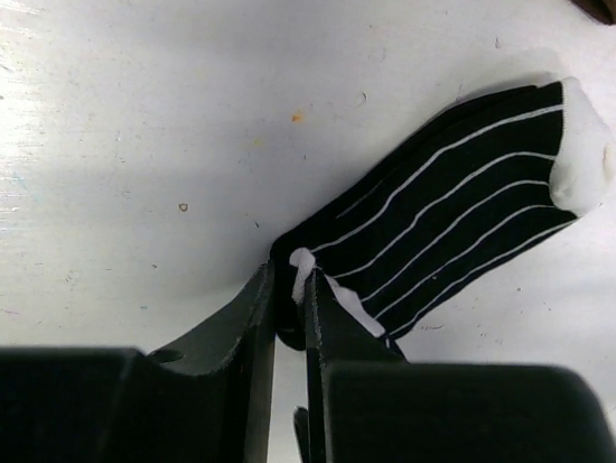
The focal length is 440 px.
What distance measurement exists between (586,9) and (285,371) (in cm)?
17.8

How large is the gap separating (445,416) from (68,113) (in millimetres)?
112

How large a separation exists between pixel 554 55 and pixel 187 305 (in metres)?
0.16

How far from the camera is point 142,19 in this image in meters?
0.10

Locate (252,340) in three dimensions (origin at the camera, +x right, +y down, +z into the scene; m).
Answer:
(-0.011, 0.021, 0.086)

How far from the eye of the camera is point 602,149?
15.0cm

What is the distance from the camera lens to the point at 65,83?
10.5 cm

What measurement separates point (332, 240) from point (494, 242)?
73 millimetres

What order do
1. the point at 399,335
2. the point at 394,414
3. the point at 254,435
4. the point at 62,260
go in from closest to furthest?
the point at 394,414
the point at 254,435
the point at 62,260
the point at 399,335

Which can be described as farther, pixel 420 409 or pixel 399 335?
pixel 399 335

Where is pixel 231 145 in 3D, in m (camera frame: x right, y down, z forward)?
(-0.022, -0.025, 0.128)

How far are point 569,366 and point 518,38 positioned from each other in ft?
0.82

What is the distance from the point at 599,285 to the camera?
0.832ft

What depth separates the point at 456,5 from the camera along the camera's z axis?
12.9cm

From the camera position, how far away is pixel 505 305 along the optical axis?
229mm

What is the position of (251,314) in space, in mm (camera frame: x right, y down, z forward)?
(-13, 19, 100)

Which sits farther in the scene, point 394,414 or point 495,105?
point 495,105

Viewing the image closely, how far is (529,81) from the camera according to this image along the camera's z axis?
15.4 cm

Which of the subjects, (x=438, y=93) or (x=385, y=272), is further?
(x=385, y=272)

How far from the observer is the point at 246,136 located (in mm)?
128

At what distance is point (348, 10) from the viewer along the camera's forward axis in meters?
0.12

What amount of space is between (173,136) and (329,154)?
4.9cm

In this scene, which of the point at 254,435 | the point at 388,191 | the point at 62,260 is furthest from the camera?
the point at 388,191
